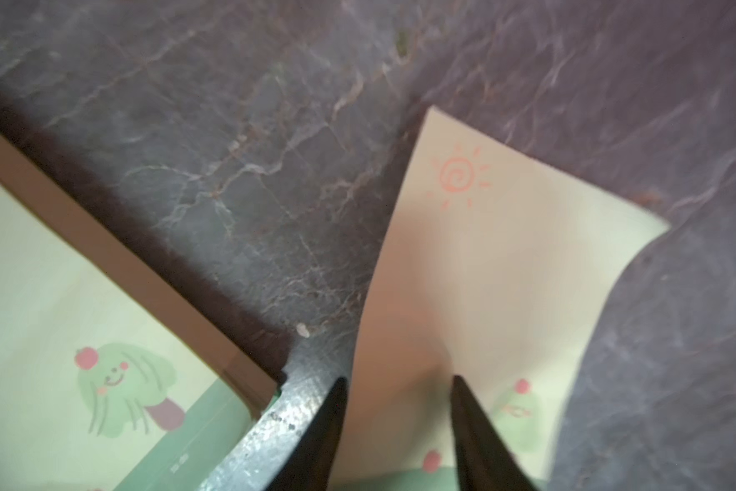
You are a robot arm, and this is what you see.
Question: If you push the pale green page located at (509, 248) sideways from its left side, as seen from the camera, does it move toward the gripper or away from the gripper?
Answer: away from the gripper

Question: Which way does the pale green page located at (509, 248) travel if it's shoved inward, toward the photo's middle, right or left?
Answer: left

